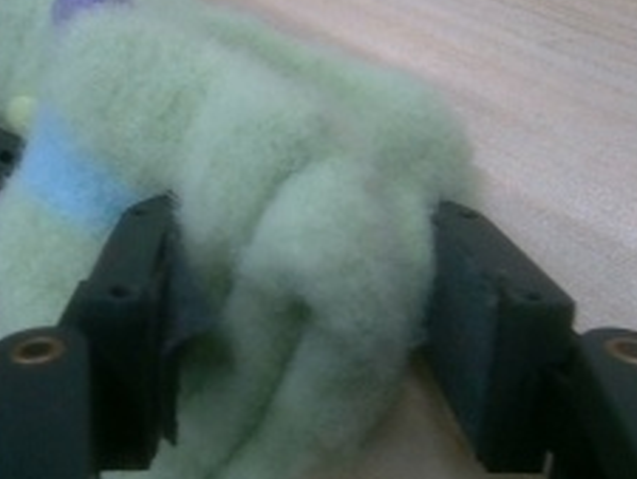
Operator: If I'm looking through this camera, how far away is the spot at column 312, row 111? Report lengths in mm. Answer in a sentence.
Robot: Looking through the camera, the spot at column 312, row 111 is about 84mm away.
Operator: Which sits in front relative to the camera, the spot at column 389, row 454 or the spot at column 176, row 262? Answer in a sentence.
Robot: Of the spot at column 389, row 454 and the spot at column 176, row 262, the shallower in depth is the spot at column 176, row 262.
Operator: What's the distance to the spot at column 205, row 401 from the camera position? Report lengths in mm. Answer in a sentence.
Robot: The spot at column 205, row 401 sits 90mm from the camera.
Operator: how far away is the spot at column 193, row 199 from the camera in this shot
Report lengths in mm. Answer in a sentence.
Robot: The distance from the camera to the spot at column 193, row 199 is 85mm.
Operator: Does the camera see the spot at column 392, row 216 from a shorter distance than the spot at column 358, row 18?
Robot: Yes.
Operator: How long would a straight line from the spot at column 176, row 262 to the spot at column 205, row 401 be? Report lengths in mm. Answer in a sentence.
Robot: The distance from the spot at column 176, row 262 to the spot at column 205, row 401 is 21mm.
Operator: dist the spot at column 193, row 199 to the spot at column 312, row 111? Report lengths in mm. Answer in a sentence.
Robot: The spot at column 193, row 199 and the spot at column 312, row 111 are 21mm apart.
